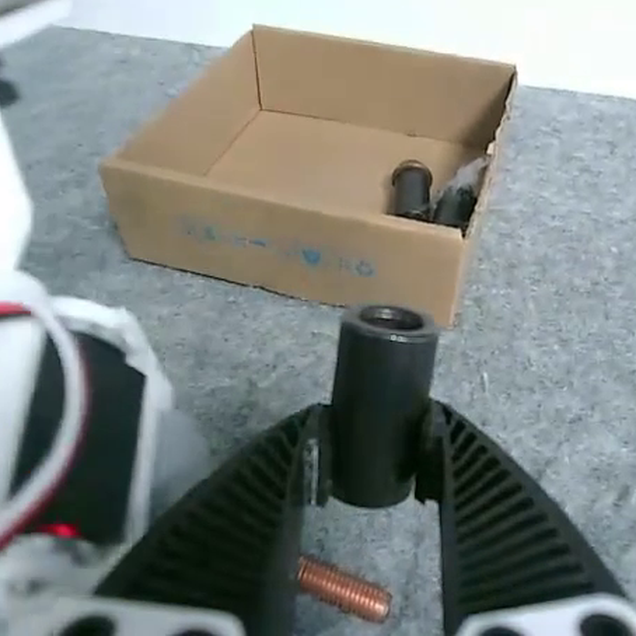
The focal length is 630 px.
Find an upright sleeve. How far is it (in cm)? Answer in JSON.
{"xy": [383, 371], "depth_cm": 11.7}
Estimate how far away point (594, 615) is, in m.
0.074
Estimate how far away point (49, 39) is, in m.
0.453
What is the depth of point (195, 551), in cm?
8.4
